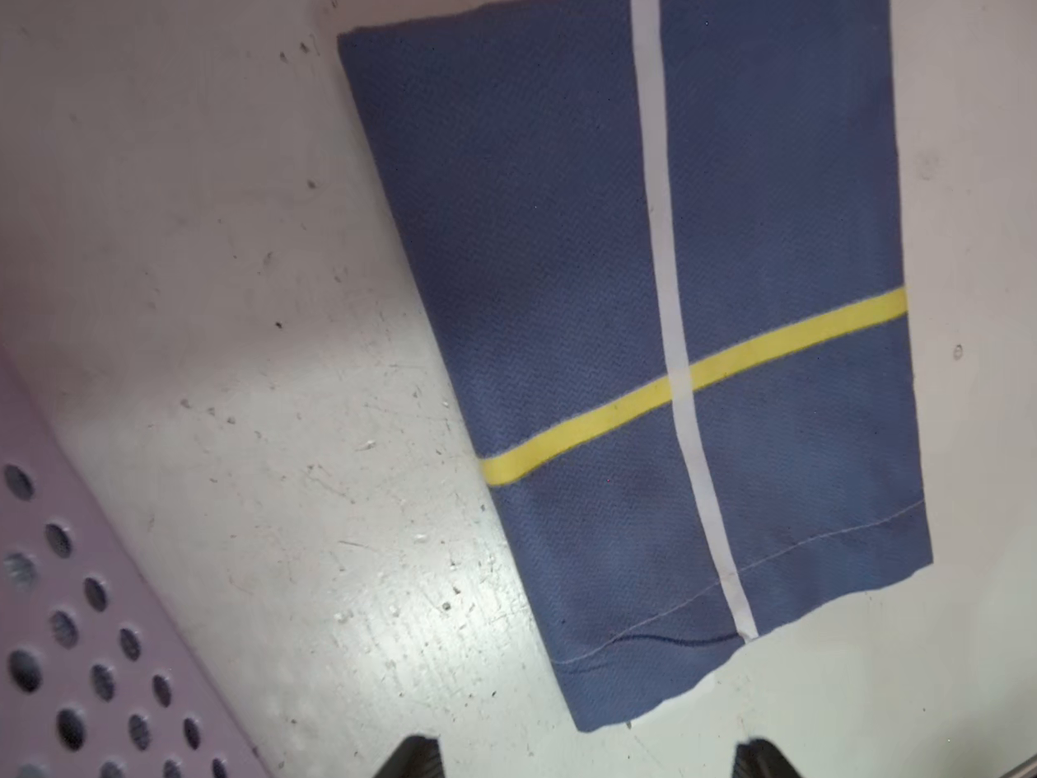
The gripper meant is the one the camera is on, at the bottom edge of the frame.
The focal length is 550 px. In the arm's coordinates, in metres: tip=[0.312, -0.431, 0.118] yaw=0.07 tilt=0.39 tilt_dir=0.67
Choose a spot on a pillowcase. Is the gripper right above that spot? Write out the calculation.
Pillowcase: at (647, 315)
Going straight down, the gripper lands at: (487, 547)
Gap right in the image ≈ 0.053 m
Gap up in the image ≈ 0.070 m
Image right, in the arm's axes = (cos(yaw), sin(yaw)) = (cos(0.07), sin(0.07)) = (0.998, 0.070)
Image up, in the arm's axes = (-sin(yaw), cos(yaw)) = (-0.070, 0.998)
Move = gap right × image right + gap up × image up = 0.053 × (0.998, 0.070) + 0.070 × (-0.070, 0.998) = (0.048, 0.074) m
Target = tip + move = (0.312, -0.431) + (0.048, 0.074) = (0.360, -0.357) m
Distance to move = √(0.048² + 0.074²) = 0.088 m
Lined up (within 0.02 m)? 0.088 ≥ 0.02, so no
